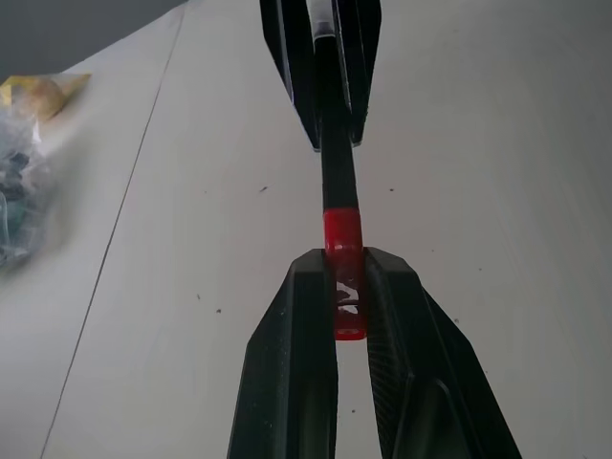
When you look at this picture and think about how far things are from the camera, which would you say is nearer, the spot at pixel (390, 300) or the spot at pixel (198, 297)?

The spot at pixel (390, 300)

Work out how far the spot at pixel (204, 194) is from the camera's viewpoint.

11.1 in

What's the distance from my viewpoint to the spot at pixel (288, 282)?

3.0 in

